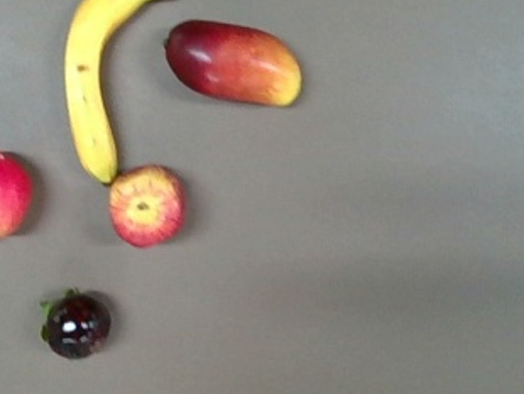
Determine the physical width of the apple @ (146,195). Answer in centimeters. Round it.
Approximately 6cm
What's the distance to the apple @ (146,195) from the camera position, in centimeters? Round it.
Approximately 56cm
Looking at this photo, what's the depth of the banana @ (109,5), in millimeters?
Approximately 577mm
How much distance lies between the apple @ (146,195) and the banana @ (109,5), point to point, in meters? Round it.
Approximately 0.17m
